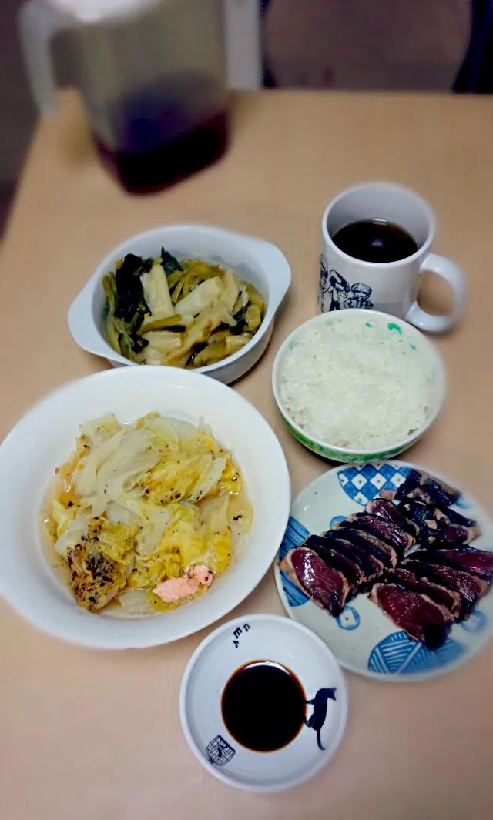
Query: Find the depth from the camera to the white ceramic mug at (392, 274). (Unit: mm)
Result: 590
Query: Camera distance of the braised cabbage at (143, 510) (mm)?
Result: 570
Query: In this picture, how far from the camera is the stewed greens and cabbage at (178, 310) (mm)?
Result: 654
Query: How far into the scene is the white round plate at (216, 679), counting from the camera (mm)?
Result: 525
